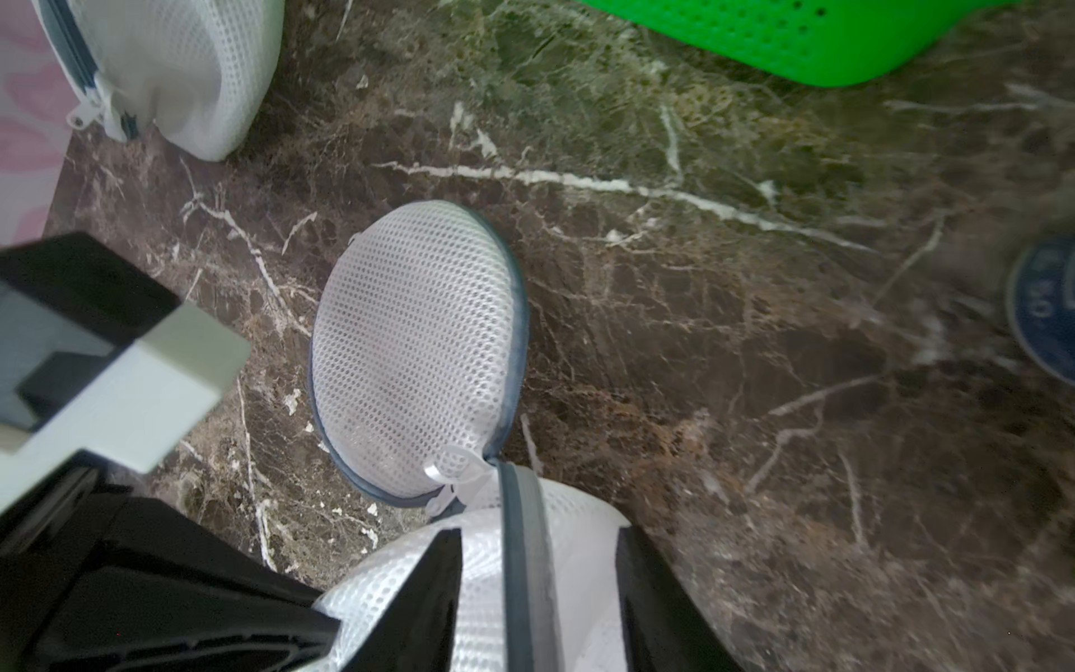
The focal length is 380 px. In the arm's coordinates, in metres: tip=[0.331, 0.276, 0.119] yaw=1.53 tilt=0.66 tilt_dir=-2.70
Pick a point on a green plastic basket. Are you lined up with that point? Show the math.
Green plastic basket: at (823, 43)
Spot straight below the gripper: (605, 465)
Gap right in the image ~ 0.089 m
Gap up in the image ~ 0.153 m
Image right, in the arm's axes = (cos(yaw), sin(yaw)) = (cos(1.53), sin(1.53)) = (0.041, 0.999)
Image up, in the arm's axes = (-sin(yaw), cos(yaw)) = (-0.999, 0.041)
Move = gap right * image right + gap up * image up = 0.089 * (0.041, 0.999) + 0.153 * (-0.999, 0.041) = (-0.149, 0.095) m
Goal = tip + move = (0.331, 0.276) + (-0.149, 0.095) = (0.182, 0.371) m
Length of the move = sqrt((-0.149)**2 + 0.095**2) = 0.177 m
Lined up (within 0.02 m)? 0.177 >= 0.02, so no
